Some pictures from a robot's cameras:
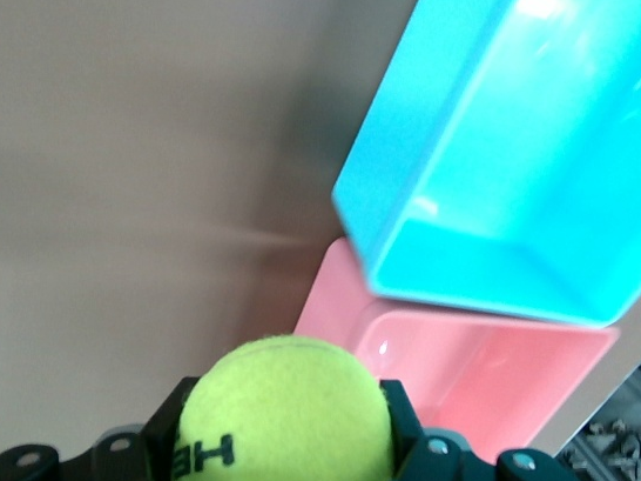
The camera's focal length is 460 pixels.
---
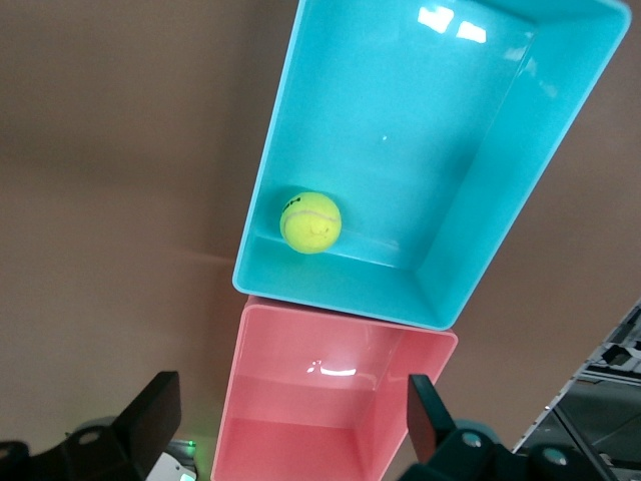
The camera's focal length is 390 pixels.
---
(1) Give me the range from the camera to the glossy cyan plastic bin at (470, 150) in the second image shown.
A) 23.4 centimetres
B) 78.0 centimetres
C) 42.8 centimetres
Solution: C
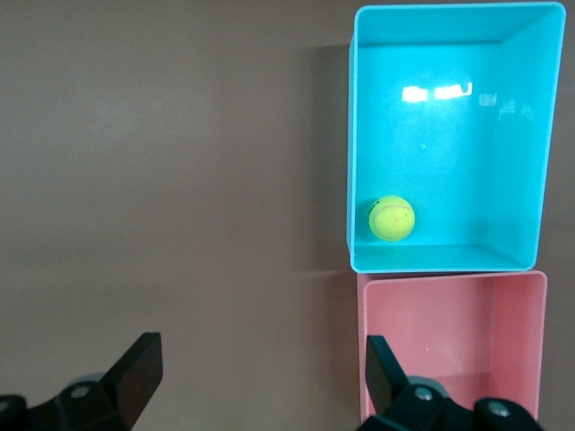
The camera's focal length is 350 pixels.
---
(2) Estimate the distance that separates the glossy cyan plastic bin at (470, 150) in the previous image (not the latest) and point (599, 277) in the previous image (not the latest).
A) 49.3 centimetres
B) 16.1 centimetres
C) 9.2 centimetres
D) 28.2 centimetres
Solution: D
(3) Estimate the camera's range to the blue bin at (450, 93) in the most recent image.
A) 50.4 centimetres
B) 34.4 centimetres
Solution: A
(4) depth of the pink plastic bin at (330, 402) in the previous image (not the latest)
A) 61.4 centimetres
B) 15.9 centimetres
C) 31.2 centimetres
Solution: A
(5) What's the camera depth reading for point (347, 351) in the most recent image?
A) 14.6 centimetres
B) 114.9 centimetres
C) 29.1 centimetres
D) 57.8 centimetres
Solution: D
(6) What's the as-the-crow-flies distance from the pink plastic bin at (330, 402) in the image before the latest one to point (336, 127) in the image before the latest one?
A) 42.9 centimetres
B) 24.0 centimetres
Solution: A
